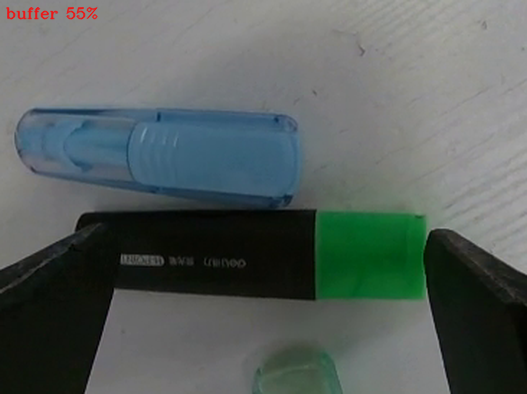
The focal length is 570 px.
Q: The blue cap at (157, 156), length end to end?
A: Roughly 3.3in.
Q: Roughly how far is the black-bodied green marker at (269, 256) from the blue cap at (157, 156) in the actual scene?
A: Roughly 1.7in.
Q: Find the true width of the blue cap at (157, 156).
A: Roughly 1.0in.
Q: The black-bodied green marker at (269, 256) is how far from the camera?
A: Roughly 6.4in.
